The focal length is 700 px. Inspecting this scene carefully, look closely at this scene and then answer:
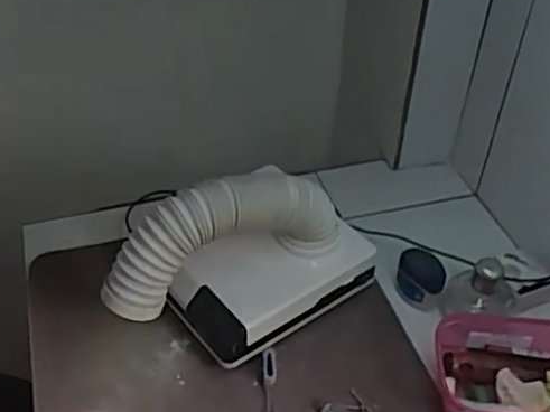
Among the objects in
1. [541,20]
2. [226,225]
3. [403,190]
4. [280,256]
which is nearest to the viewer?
[226,225]

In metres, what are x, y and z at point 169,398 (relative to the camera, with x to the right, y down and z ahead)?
(-0.107, 0.194, 0.699)

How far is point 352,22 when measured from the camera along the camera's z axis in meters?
0.912

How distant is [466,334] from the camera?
2.361 ft

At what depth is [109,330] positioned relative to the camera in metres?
0.773

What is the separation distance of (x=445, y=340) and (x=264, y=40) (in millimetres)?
533

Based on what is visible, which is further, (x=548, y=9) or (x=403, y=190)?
(x=403, y=190)

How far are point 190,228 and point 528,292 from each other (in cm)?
38.4

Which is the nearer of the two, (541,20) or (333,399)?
(333,399)

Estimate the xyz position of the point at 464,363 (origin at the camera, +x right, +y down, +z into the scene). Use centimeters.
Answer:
(18.8, 15.7, 70.8)

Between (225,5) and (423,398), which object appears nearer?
(423,398)

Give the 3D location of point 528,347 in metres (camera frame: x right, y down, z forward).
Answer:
(0.255, 0.143, 0.720)

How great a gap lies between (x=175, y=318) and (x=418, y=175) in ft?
1.357

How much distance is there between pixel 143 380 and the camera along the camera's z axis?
713 mm

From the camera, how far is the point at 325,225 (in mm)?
732

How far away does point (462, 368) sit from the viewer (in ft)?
2.318

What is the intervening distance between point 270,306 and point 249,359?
0.198 ft

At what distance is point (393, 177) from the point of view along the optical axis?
3.158 feet

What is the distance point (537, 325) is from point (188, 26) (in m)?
0.695

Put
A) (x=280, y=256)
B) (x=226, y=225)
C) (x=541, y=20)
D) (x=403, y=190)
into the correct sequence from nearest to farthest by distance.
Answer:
1. (x=226, y=225)
2. (x=280, y=256)
3. (x=541, y=20)
4. (x=403, y=190)

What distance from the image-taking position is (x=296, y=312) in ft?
2.346

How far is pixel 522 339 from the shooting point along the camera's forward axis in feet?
2.368

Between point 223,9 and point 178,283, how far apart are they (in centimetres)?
48.4
